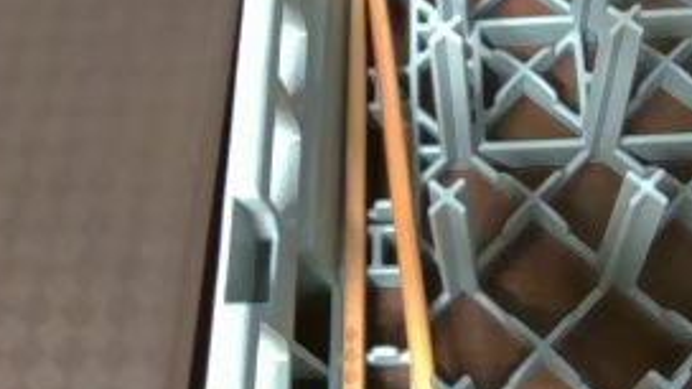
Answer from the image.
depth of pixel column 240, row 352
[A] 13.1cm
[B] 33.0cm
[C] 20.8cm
C
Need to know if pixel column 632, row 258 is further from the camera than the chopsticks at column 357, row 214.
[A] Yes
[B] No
B
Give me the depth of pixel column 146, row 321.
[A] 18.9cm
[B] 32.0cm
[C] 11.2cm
B
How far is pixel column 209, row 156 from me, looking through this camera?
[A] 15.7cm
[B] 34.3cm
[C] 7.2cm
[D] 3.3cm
B
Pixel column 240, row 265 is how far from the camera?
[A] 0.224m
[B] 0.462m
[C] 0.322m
A
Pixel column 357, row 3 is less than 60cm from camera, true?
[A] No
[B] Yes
B
